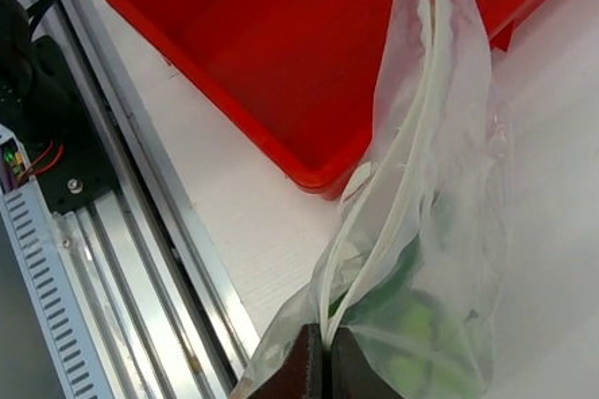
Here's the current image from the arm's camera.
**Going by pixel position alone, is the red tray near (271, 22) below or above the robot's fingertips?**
above

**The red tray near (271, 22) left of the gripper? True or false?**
true

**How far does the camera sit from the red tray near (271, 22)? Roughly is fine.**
510 mm

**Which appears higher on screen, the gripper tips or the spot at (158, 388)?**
the gripper tips

